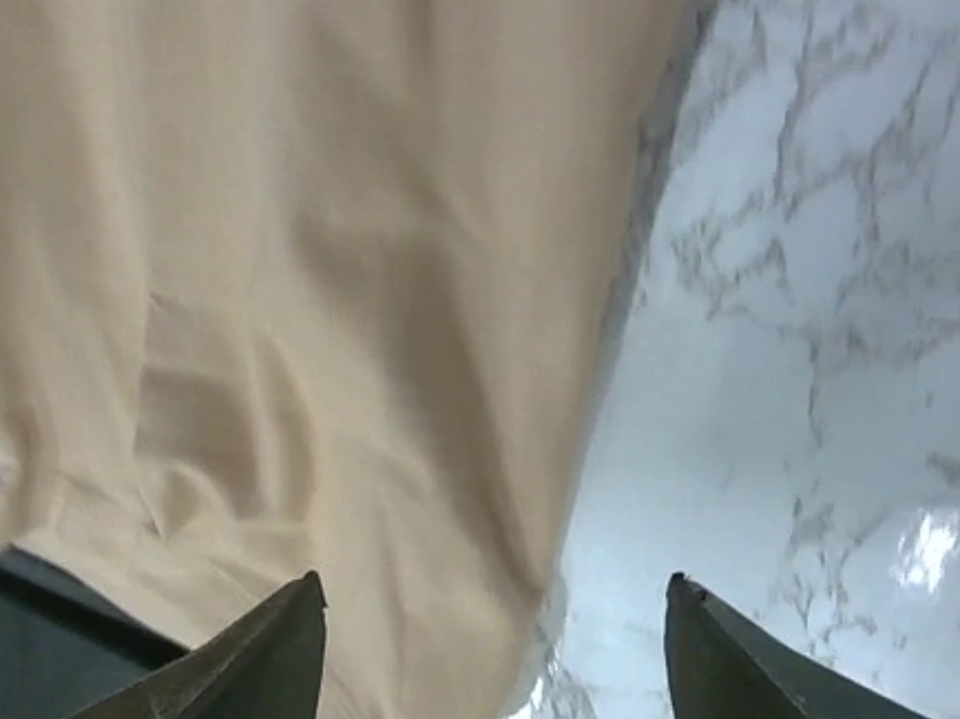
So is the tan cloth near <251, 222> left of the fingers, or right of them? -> left
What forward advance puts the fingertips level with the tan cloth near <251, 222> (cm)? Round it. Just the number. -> 9
